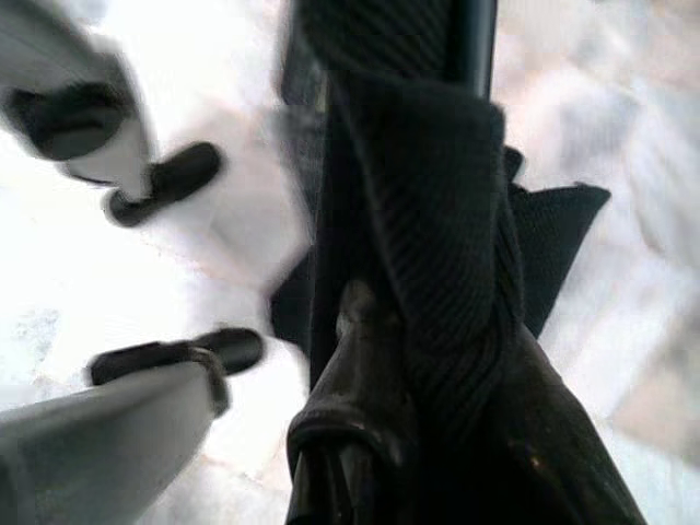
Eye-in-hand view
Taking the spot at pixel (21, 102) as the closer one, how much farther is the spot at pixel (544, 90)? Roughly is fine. 455 millimetres.
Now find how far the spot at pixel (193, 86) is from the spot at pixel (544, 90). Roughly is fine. 590 millimetres.
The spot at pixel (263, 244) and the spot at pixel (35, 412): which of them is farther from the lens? The spot at pixel (263, 244).
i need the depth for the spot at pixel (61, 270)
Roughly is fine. 643 millimetres.
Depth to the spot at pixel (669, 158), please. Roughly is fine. 806 millimetres.
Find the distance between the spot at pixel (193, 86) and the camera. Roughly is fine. 676 millimetres.
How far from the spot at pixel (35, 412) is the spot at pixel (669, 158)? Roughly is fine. 986 millimetres.
